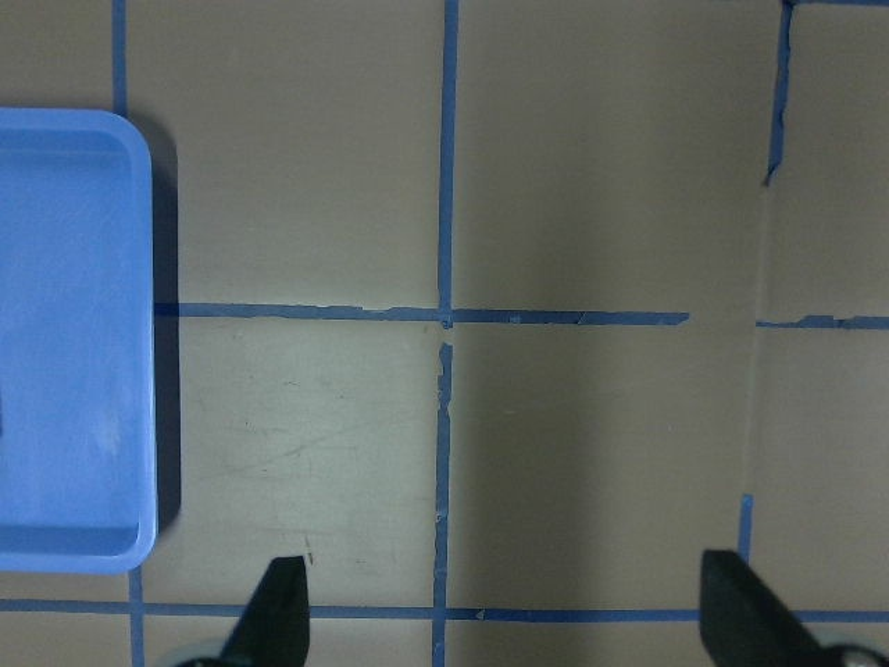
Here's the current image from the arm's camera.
Q1. I need the approach-axis distance from the fingertips to the blue tray at pixel <71, 348>. (Unit: centimetres) No need to be exact.
A1. 33

Q2. Test item: indicate whether the blue tray at pixel <71, 348> is located left or right of the gripper.
A2. left

